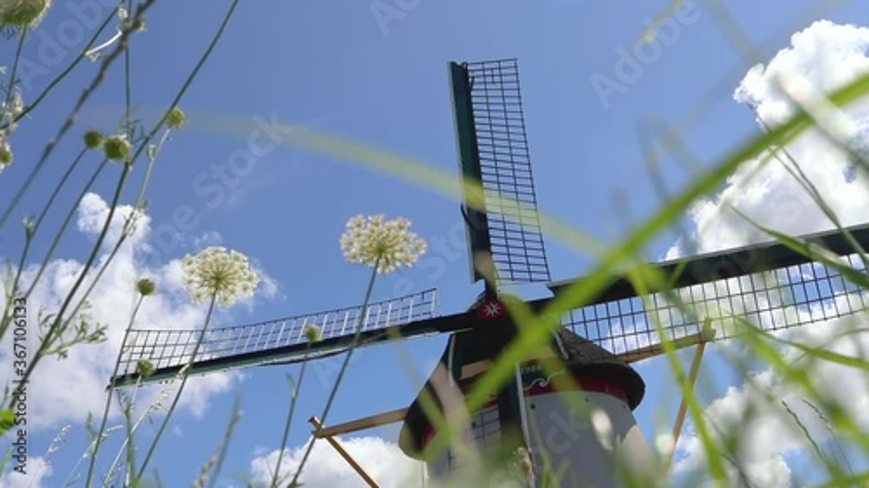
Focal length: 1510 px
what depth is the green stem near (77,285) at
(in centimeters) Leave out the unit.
99.7

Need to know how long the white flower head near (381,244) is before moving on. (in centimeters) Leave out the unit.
7.6

